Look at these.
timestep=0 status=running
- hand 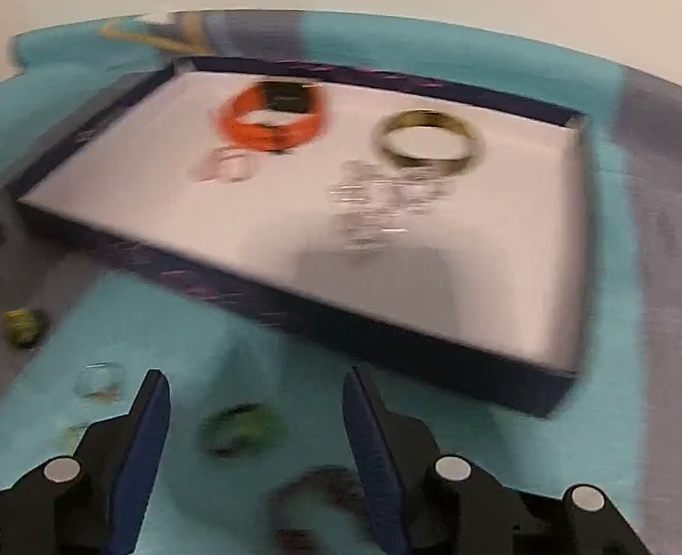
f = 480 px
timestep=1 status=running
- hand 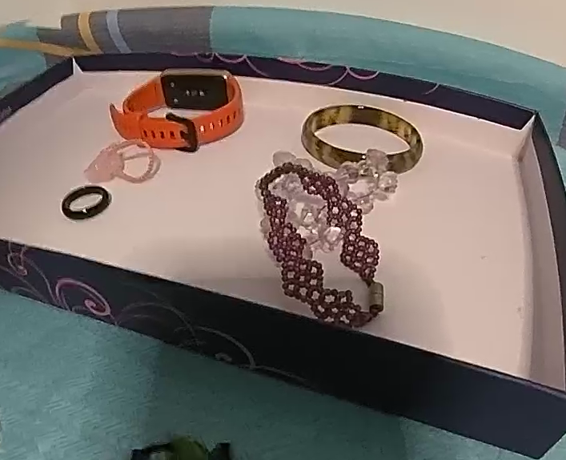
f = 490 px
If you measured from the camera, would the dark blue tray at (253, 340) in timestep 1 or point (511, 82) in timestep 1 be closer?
the dark blue tray at (253, 340) in timestep 1

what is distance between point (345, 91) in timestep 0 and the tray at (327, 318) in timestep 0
193 millimeters

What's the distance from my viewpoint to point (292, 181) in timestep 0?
255 millimeters

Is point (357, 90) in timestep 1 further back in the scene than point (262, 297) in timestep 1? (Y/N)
Y

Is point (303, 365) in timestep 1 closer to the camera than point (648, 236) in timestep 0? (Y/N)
Y

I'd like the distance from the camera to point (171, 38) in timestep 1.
357 millimeters

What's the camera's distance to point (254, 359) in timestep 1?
140 millimeters

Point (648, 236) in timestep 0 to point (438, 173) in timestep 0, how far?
126 millimeters

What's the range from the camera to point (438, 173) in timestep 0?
251 millimeters

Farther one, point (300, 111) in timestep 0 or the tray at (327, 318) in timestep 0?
point (300, 111) in timestep 0

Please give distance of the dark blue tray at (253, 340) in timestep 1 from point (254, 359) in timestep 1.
9 millimeters

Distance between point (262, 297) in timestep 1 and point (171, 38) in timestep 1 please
267 millimeters

